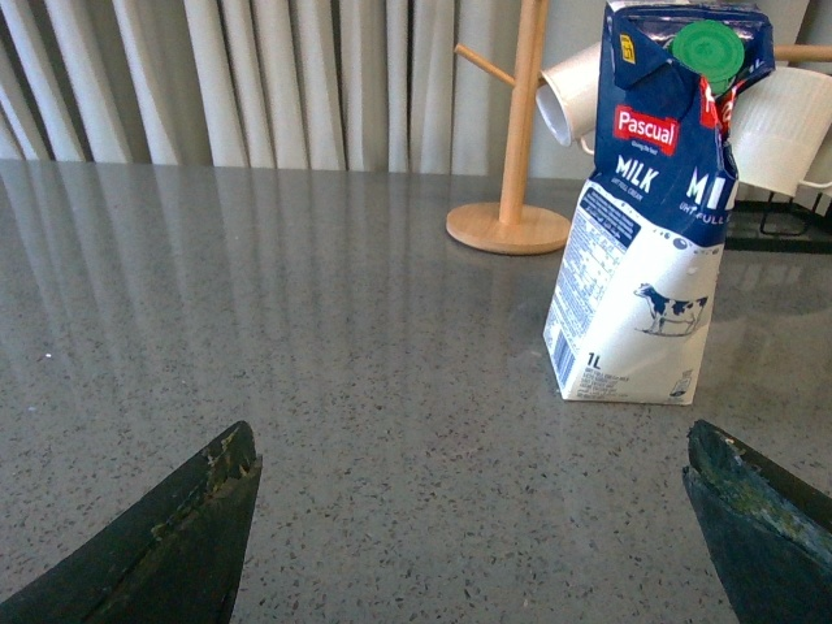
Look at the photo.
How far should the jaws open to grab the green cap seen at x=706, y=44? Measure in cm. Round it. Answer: 3
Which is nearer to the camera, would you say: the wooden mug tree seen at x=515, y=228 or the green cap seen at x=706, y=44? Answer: green cap
